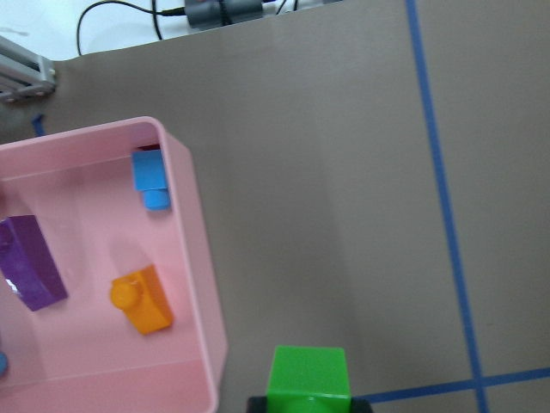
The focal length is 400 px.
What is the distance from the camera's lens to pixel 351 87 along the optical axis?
399mm

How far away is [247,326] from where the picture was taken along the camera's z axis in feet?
1.352

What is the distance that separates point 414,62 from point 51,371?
49.9 centimetres

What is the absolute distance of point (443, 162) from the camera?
39.4 cm

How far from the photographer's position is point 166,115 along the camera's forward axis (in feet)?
1.356

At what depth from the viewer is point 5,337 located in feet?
1.413

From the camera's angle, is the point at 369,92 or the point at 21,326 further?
the point at 21,326

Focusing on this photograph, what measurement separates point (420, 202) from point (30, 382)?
45.7 cm

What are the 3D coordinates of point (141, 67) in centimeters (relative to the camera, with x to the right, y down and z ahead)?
(-14.0, -14.3, 41.4)

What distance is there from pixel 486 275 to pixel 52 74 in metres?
0.484

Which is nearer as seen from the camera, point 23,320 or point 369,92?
point 369,92

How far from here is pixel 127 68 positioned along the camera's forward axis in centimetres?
41.4

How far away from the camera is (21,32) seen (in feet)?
1.758

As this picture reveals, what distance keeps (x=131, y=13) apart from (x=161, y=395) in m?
0.461

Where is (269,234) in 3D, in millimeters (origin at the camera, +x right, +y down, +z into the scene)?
(-7, 30, 408)

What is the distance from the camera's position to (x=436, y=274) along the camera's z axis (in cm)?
39.7

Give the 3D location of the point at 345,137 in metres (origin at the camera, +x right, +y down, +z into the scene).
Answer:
(0.070, -0.069, 0.401)

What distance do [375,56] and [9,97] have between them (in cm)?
37.5

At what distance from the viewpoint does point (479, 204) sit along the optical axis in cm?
39.3

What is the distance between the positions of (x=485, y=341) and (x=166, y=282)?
32.8cm

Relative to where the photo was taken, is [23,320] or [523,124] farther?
[23,320]
